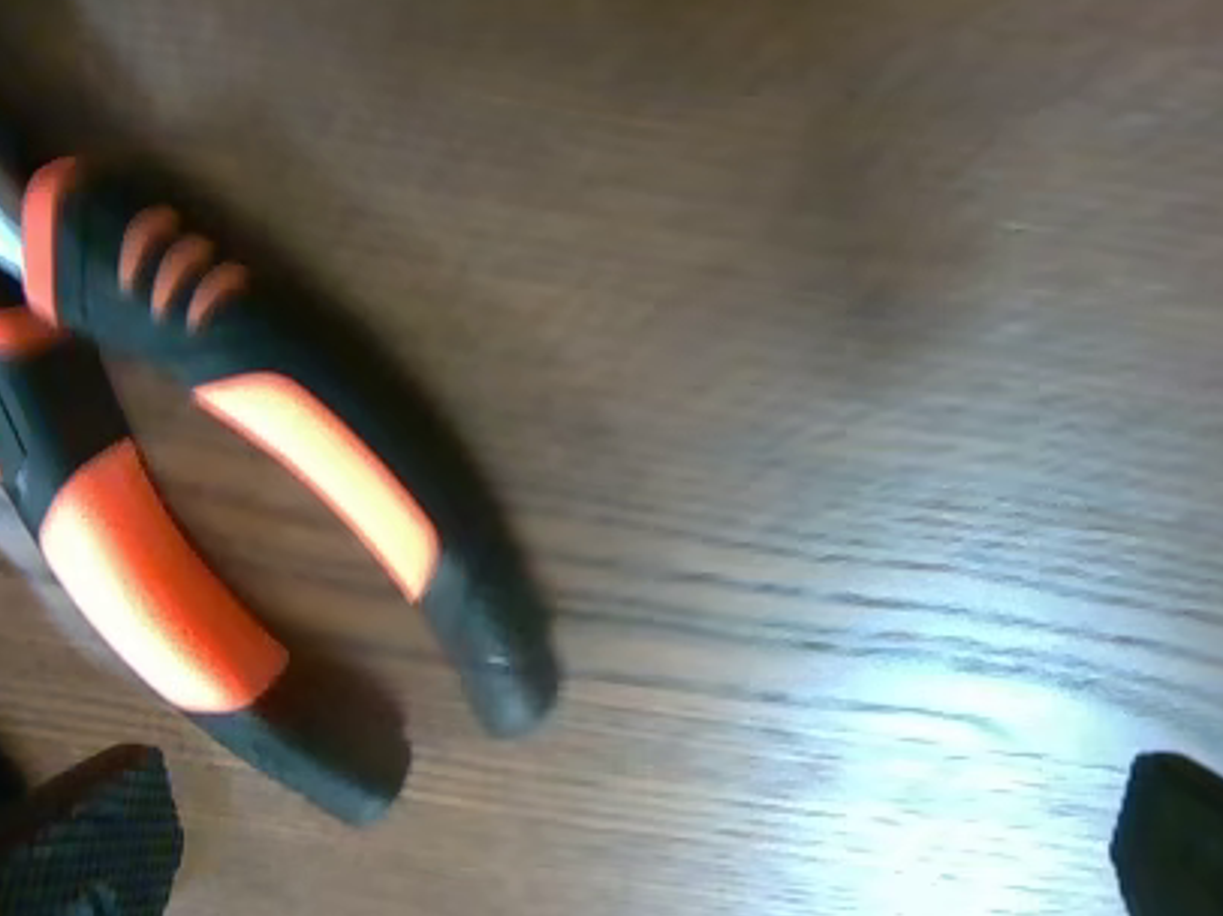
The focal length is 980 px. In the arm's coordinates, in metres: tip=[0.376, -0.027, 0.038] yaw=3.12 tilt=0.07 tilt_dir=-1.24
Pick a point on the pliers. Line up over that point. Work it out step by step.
Pliers: pixel (73, 269)
Spot straight below the gripper: (655, 558)
Error right in the image ~ -0.067 m
Error up in the image ~ 0.045 m
Image right, in the arm's axes = (cos(yaw), sin(yaw)) = (cos(3.12), sin(3.12)) = (-1.000, 0.022)
Image up, in the arm's axes = (-sin(yaw), cos(yaw)) = (-0.022, -1.000)
Move = error right * image right + error up * image up = -0.067 * (-1.000, 0.022) + 0.045 * (-0.022, -1.000) = (0.066, -0.046) m
Target = tip + move = (0.376, -0.027) + (0.066, -0.046) = (0.442, -0.073) m
Length of the move = sqrt(0.066**2 + (-0.046)**2) = 0.080 m
Lined up before moving (within 0.02 m)? 0.080 >= 0.02, so no
